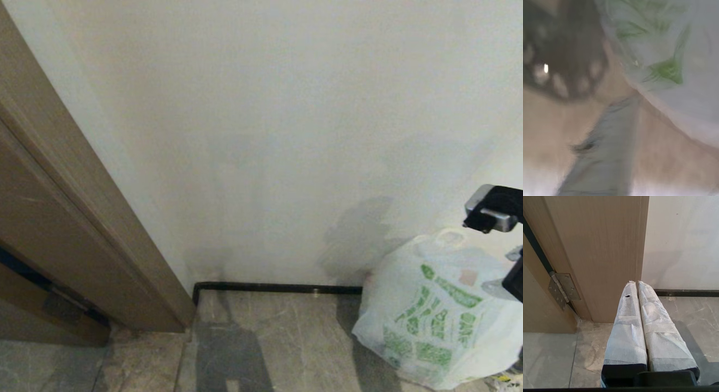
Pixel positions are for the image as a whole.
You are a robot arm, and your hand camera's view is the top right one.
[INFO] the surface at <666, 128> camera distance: 32 inches
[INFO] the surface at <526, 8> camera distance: 27 inches
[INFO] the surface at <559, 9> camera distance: 27 inches
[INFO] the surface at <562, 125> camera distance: 31 inches
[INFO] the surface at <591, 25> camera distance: 29 inches
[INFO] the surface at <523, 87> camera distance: 29 inches
